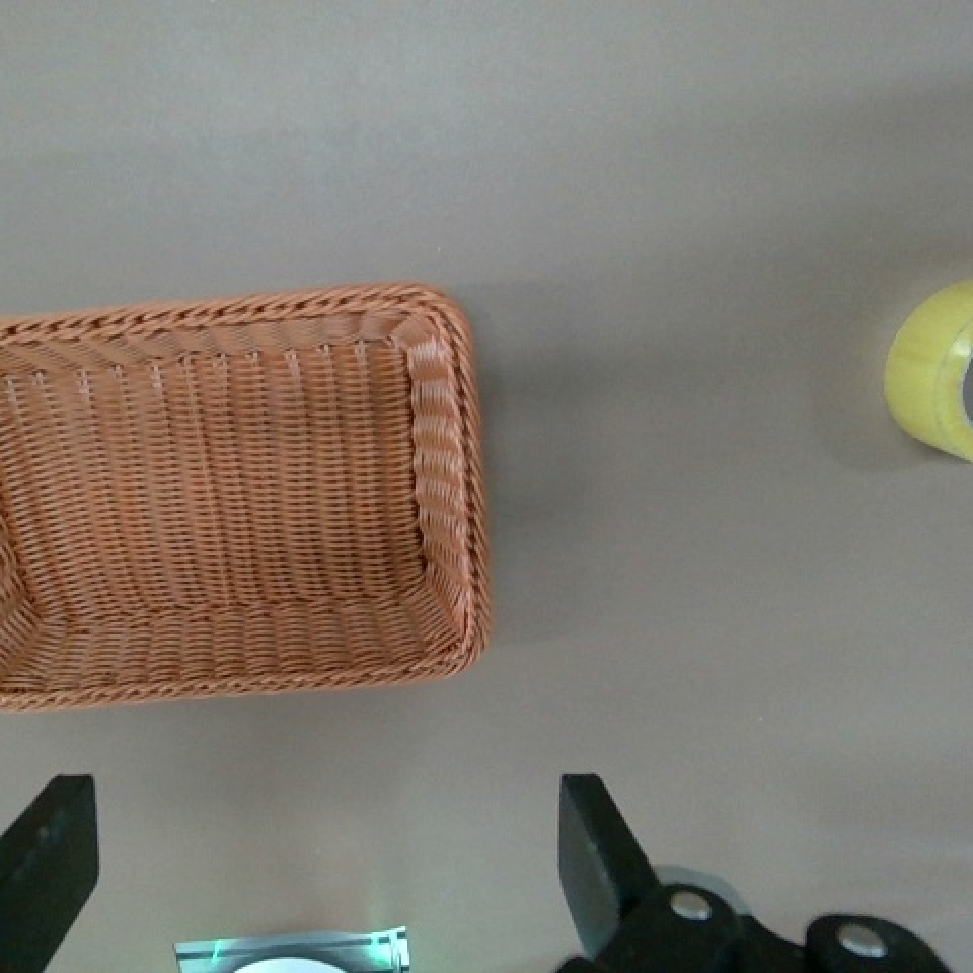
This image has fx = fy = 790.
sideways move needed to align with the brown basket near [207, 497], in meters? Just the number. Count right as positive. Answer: -0.102
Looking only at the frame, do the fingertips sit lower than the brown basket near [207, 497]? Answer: yes
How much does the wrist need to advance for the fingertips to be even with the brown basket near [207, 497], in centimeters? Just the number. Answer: 35.0
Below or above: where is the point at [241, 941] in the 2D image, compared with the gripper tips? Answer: below
